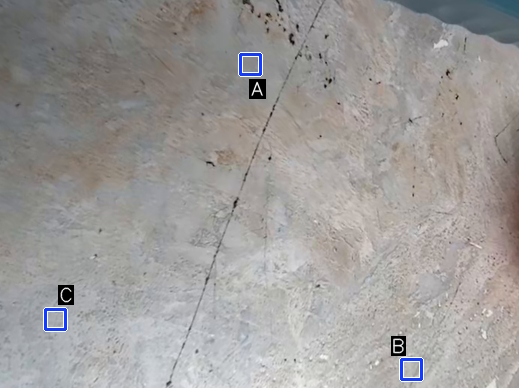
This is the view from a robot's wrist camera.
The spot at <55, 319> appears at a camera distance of 8.5 in.
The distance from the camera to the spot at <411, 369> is 10.8 in.
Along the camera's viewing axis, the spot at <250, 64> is 9.4 in out.
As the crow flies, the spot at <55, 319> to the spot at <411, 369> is 6.8 in.
